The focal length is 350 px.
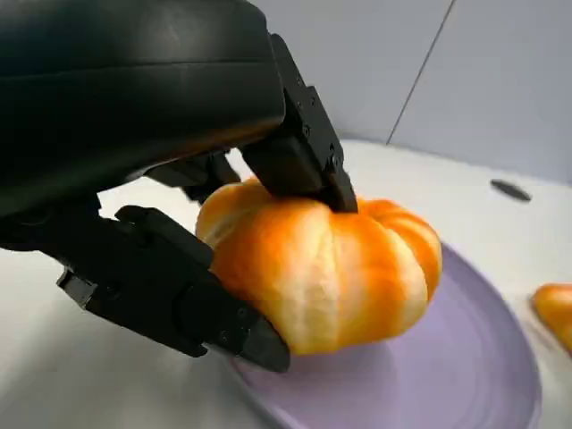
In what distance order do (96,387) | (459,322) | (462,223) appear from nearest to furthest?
1. (96,387)
2. (459,322)
3. (462,223)

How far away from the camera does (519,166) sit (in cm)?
51.0

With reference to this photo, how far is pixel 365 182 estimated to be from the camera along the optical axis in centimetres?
37.9

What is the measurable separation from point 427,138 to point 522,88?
0.413 ft

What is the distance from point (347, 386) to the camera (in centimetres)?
17.5

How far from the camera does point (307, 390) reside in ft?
0.553

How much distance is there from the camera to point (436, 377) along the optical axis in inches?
7.44

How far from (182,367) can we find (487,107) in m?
0.477

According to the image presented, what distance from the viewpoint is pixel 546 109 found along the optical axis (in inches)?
17.96

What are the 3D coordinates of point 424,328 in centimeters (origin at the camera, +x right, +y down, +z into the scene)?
(8.3, 7.0, 21.7)

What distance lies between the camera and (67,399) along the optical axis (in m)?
0.148

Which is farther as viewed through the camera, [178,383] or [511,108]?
[511,108]

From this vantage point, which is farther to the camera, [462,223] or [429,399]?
[462,223]

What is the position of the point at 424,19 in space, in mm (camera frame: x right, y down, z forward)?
(154, -229, 404)

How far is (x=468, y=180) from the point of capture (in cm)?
45.0

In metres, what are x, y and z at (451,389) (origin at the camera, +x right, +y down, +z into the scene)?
(0.085, 0.092, 0.184)

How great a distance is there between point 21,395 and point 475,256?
0.322 m

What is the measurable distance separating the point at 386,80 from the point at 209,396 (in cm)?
42.4

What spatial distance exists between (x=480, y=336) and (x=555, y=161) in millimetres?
419

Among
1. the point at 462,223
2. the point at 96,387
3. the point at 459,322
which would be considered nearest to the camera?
the point at 96,387

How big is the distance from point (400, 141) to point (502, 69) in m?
0.147

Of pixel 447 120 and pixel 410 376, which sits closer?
pixel 410 376

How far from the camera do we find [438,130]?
0.482 metres
